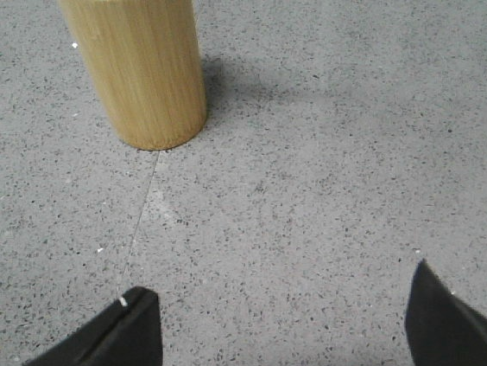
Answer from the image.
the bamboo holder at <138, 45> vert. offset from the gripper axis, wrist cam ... 7 centimetres up
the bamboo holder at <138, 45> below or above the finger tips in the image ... above
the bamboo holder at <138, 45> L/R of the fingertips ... left
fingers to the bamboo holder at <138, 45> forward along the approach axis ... 18 centimetres
